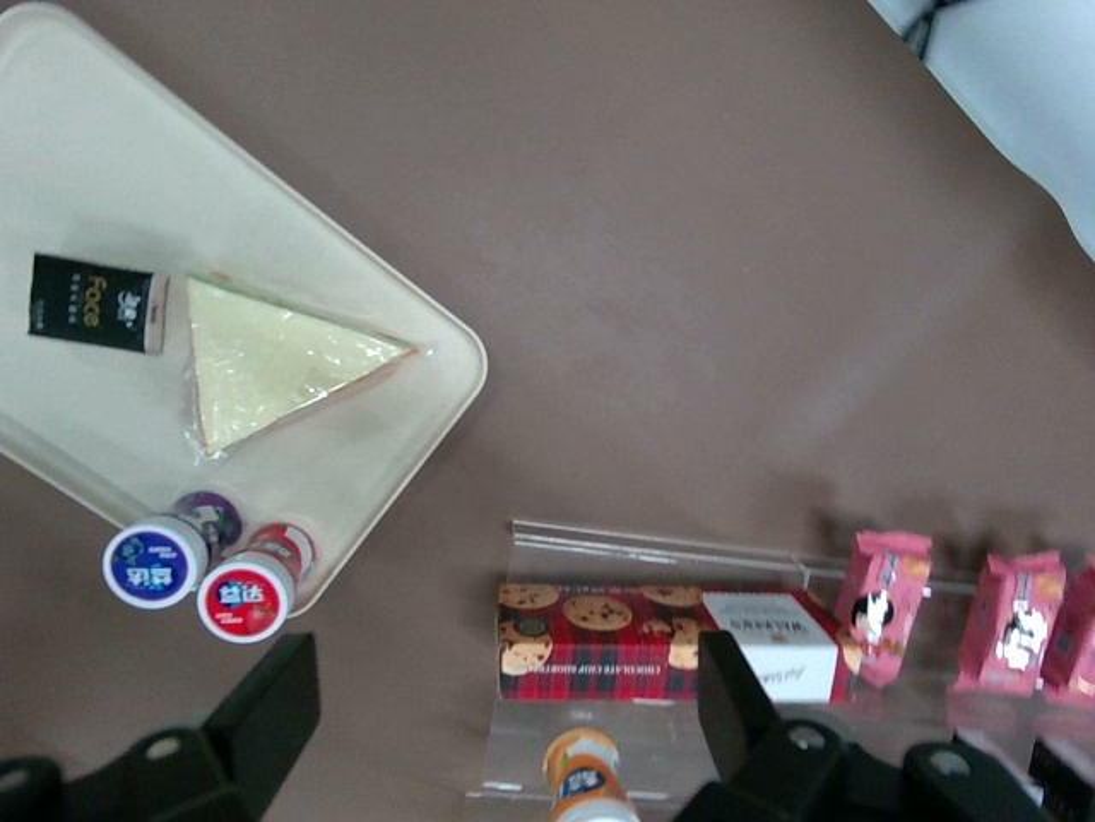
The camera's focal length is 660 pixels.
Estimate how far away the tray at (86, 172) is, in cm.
46.5
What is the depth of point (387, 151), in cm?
45.5
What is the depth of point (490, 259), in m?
0.474
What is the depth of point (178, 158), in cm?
44.0
